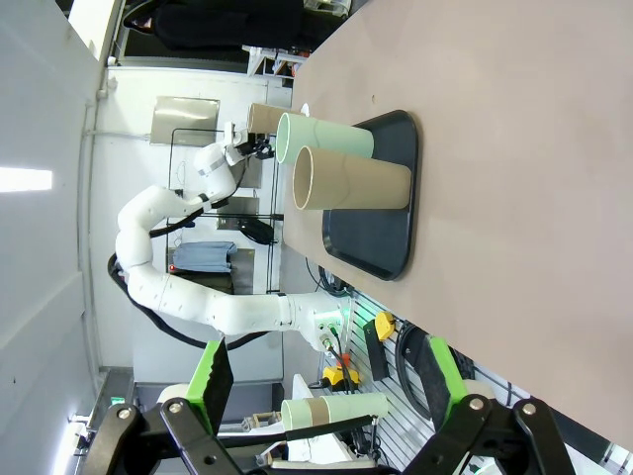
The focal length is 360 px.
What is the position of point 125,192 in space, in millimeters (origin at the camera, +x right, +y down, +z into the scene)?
(-2304, -627, 3781)

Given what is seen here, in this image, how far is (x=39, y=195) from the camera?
2.45 m

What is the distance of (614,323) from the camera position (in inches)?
8.39

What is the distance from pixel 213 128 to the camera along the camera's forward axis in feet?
12.76

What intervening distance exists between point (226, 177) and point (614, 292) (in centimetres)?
113.1

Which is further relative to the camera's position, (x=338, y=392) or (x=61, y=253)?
(x=61, y=253)

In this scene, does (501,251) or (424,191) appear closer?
(501,251)

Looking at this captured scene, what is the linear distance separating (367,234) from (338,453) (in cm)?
69.9

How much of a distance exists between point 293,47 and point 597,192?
252.9cm

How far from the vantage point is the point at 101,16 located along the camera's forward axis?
2.96 metres

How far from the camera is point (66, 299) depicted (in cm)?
308.4

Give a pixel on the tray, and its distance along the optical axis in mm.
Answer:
(381, 228), 579 mm

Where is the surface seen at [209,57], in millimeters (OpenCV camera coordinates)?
(-1340, -2279, 3797)

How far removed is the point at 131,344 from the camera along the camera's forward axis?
407.6 cm

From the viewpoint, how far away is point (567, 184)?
263 millimetres

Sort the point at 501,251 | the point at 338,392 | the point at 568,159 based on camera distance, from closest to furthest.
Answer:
the point at 568,159, the point at 501,251, the point at 338,392

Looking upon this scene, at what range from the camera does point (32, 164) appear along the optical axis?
224.0 cm

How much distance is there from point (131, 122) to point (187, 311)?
3.69 m
